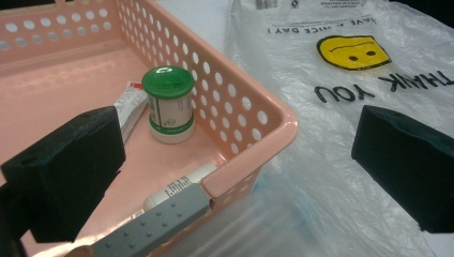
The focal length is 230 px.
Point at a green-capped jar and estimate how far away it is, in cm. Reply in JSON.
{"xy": [167, 81], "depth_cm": 17.9}
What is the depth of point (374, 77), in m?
0.306
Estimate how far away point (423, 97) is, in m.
0.288
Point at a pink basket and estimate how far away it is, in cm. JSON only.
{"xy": [82, 45], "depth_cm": 28.3}
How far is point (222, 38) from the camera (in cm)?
33.1
